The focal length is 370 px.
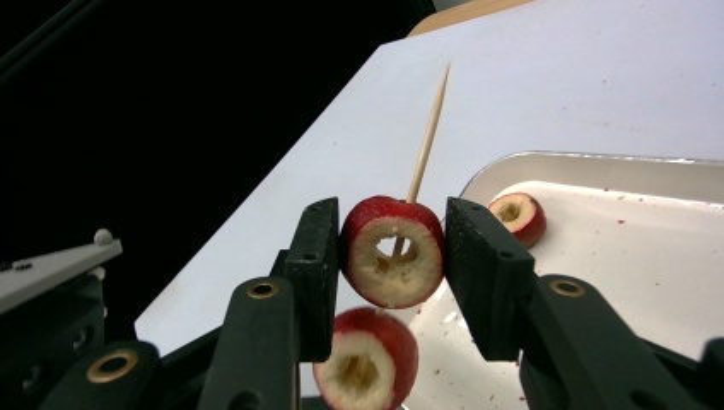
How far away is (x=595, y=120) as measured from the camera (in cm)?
22.1

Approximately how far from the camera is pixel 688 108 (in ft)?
0.619

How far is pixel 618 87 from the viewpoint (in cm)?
22.6

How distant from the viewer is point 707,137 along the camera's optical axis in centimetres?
17.3

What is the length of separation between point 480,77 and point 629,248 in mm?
216

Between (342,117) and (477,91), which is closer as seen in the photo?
(477,91)

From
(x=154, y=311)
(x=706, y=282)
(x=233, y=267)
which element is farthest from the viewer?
(x=154, y=311)

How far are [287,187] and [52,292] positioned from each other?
32.0 centimetres

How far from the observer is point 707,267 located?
0.455 ft

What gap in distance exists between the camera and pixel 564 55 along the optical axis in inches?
10.98

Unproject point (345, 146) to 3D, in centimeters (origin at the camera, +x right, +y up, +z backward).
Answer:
(-1.7, 6.5, -41.0)

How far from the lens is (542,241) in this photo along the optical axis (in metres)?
0.187

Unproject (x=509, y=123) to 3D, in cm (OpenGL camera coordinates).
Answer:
(10.7, 5.8, -26.7)

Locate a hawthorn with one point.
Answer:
(393,251)

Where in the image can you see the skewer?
[427, 135]

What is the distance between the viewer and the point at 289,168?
1.550ft

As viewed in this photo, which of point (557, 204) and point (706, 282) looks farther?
point (557, 204)

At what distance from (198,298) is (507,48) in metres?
0.390

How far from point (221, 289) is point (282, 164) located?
18.9cm
